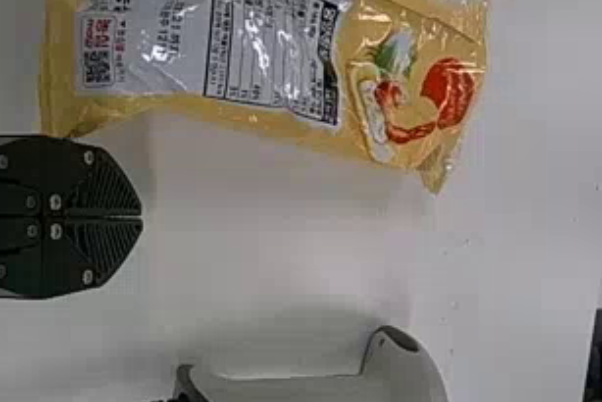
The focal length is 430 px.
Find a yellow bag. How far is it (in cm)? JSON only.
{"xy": [283, 48], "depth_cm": 18.0}
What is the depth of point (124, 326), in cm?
22.0
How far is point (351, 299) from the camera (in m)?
0.286
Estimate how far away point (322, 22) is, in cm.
19.0
